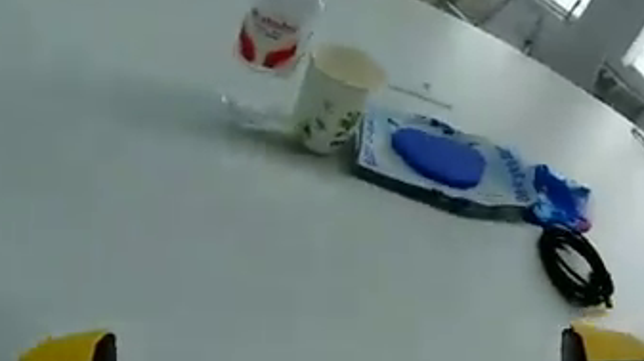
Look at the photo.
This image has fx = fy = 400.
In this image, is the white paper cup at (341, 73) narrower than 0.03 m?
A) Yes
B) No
B
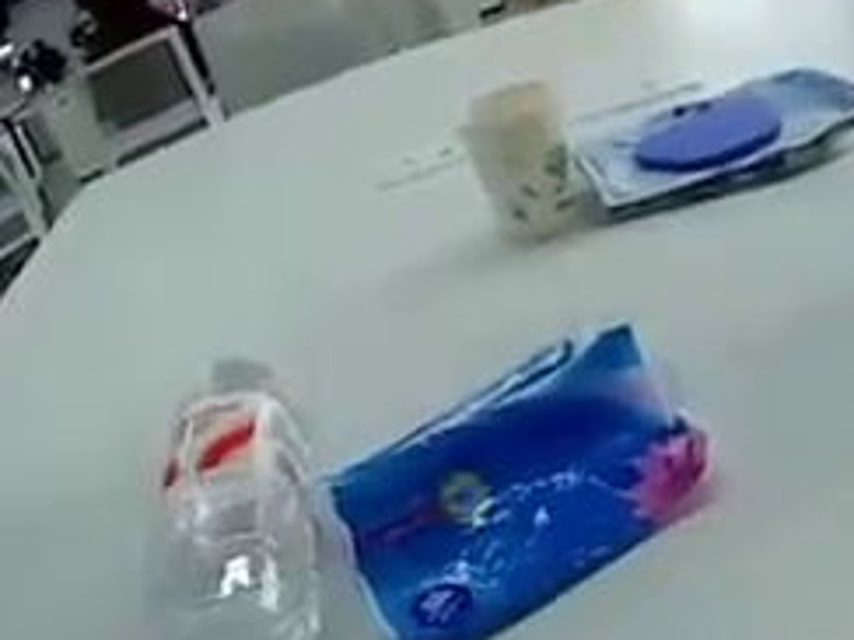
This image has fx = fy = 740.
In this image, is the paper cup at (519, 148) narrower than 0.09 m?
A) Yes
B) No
A
